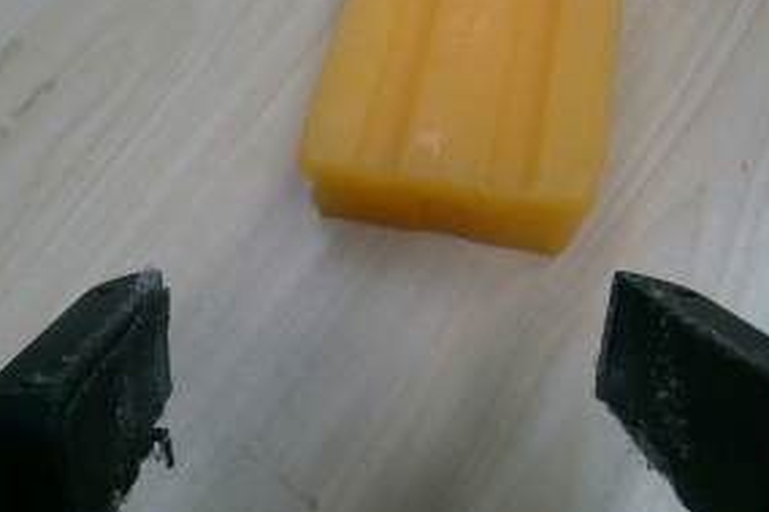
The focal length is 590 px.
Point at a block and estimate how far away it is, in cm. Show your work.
Pixel: (469, 77)
Endpoints: (330, 53), (610, 103)
Apparent size = √((610 − 330)² + (103 − 53)²) = 284 px
Physical size ≈ 6.8 cm
Distance = focal length × physical size / apparent size = 590 × 6.8 / 284 = 14.1 cm
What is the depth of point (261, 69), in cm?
19.1
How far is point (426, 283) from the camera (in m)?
0.16
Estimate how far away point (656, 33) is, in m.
0.17
